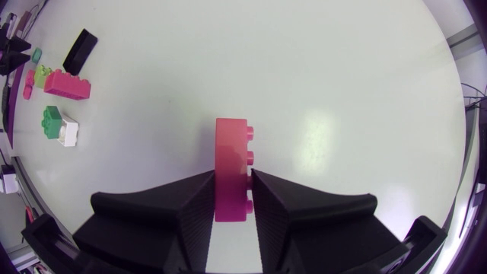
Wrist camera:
> Please report the distance between the lens and the long red brick at (230, 164).
Options: 20.0cm | 11.9cm
11.9cm
> What would you say the width of the long red brick at (230, 164) is?
Options: 2.3cm | 1.1cm
2.3cm
